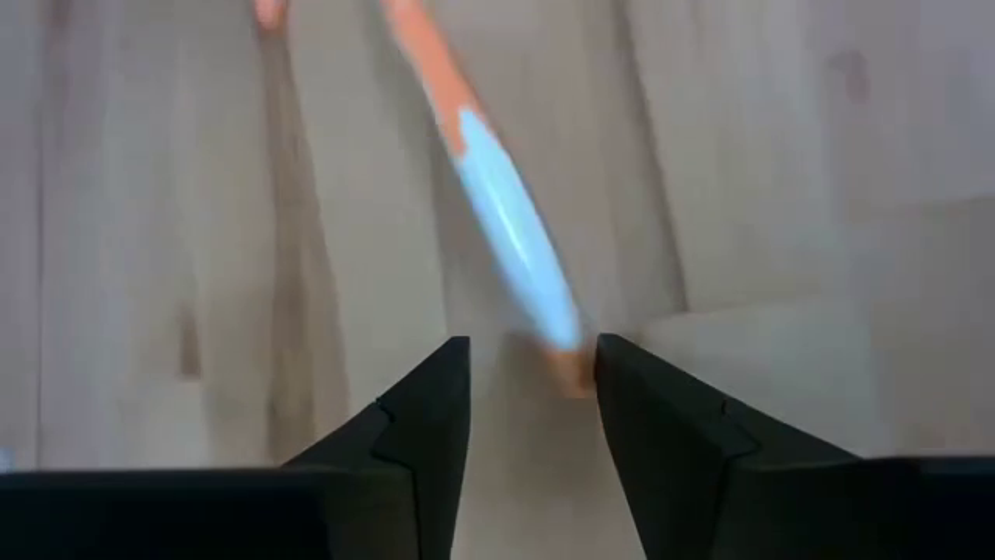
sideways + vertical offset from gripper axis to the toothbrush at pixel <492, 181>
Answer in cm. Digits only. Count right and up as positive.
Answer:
[-1.1, 3.3]
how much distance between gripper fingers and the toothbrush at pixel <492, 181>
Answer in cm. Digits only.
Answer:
4.7
